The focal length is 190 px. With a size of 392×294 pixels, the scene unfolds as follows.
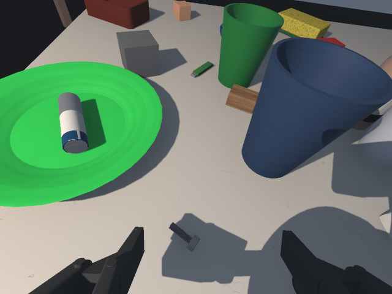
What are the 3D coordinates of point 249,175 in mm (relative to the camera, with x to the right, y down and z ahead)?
(55, 30, 198)

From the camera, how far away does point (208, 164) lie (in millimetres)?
200

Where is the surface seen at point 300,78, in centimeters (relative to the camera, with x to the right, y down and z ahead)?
(9.5, -6.2, 17.4)

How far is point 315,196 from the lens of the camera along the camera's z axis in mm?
191

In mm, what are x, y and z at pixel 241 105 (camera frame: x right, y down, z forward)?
(59, -55, 252)

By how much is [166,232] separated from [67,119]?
14.2cm

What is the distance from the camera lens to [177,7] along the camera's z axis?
1.303 ft

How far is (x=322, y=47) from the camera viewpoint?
15.4 centimetres

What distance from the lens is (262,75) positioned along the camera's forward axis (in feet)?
1.04

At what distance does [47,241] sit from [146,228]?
2.84 inches

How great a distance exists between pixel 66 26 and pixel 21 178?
2.81 m

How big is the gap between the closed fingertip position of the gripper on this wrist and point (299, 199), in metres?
0.11

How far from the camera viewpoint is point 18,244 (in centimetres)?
14.1

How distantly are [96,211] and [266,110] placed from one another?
0.525ft

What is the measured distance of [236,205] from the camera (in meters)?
0.18

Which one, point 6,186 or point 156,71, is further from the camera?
point 156,71

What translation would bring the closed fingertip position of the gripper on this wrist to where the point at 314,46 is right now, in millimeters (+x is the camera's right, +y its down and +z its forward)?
(85, -142, 31)

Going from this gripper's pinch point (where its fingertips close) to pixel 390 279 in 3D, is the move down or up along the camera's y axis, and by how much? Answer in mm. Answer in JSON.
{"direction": "down", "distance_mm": 45}

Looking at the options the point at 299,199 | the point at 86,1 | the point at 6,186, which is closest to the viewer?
the point at 6,186

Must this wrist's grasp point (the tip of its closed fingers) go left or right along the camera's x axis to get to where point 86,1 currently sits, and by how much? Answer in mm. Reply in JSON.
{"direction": "left", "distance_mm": 219}

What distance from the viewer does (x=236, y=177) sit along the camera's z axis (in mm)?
195

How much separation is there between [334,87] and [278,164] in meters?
0.08

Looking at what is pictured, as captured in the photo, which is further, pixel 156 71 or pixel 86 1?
pixel 86 1

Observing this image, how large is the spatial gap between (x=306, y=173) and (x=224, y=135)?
99 millimetres

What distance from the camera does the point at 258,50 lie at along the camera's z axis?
0.764 feet

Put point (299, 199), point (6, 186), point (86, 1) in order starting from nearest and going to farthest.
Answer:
point (6, 186) < point (299, 199) < point (86, 1)

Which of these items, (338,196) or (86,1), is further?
(86,1)
